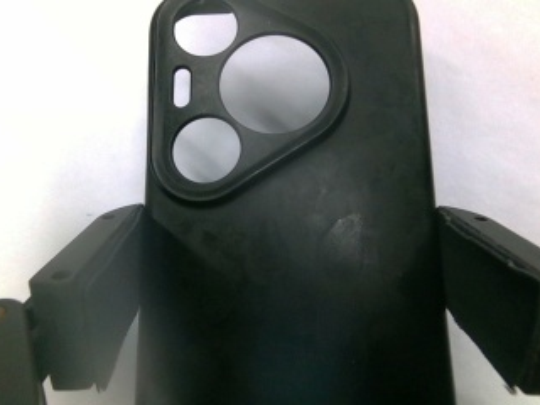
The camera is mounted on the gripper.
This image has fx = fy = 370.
The point at <257, 287> sits 7.7 centimetres from the camera.
The distance from the camera to the black phone case at <294, 237> is 7.8 centimetres.
The camera sees the point at <223, 297> at a depth of 7.6 centimetres.
In camera coordinates, the point at <2, 125> has a depth of 13.7 centimetres.
As far as I can tell, the point at <159, 208> is 8.0 centimetres from the camera.
Seen from the camera, the point at <313, 304> lies at a depth of 7.7 centimetres.
